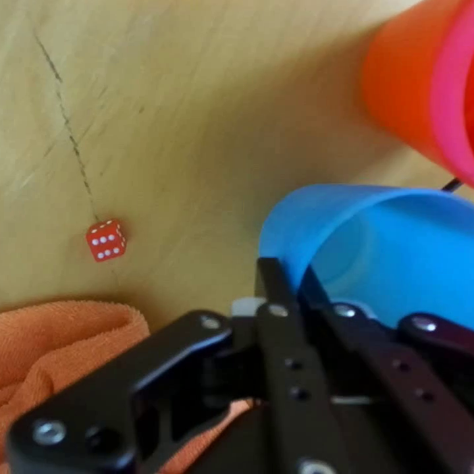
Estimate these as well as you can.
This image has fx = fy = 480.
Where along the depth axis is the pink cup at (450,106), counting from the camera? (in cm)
Roughly 14.0 cm
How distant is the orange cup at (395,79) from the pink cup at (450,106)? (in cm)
Roughly 4.8 cm
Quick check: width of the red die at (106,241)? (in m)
Roughly 0.018 m
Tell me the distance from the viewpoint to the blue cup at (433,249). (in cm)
Roughly 18.6 cm
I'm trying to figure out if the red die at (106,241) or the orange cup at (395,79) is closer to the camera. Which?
The orange cup
